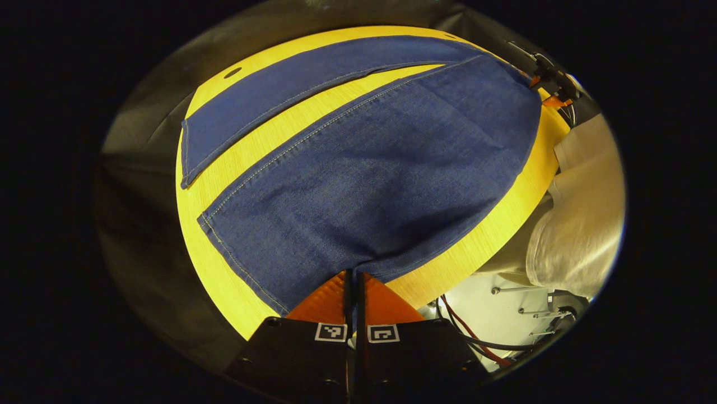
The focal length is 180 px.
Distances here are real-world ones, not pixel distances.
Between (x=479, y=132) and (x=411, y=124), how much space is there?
0.261 ft

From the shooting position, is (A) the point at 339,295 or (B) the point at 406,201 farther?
(B) the point at 406,201

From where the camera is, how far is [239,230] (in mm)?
141

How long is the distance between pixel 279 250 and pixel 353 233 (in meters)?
0.066

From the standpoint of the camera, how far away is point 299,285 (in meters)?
0.132

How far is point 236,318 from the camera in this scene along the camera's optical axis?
12.8 cm

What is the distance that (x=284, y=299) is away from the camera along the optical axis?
5.09 inches

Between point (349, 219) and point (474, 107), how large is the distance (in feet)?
0.684

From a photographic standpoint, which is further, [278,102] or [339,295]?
[278,102]

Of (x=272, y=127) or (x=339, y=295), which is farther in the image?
(x=272, y=127)

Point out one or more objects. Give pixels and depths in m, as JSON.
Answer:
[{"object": "yellow wooden table", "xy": [223, 280], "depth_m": 0.137}]

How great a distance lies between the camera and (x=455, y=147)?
5.74 inches

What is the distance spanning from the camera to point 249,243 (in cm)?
13.9

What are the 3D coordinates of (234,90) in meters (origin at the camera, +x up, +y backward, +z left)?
(0.212, -0.178, 0.202)

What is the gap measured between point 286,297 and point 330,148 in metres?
0.156

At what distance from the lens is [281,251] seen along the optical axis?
0.137 metres

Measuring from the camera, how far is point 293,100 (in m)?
0.169

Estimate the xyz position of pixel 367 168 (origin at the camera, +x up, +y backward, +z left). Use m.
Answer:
(0.034, -0.146, -0.007)
